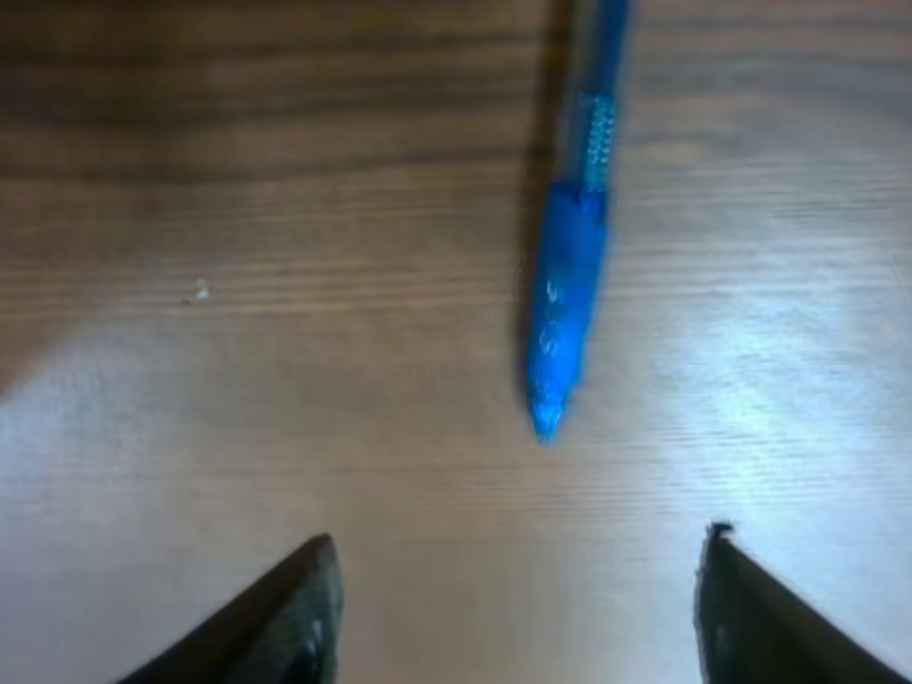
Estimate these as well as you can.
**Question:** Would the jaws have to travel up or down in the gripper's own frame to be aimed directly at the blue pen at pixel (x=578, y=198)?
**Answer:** Up

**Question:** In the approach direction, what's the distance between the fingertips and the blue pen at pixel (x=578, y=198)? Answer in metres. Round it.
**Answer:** Approx. 0.04 metres

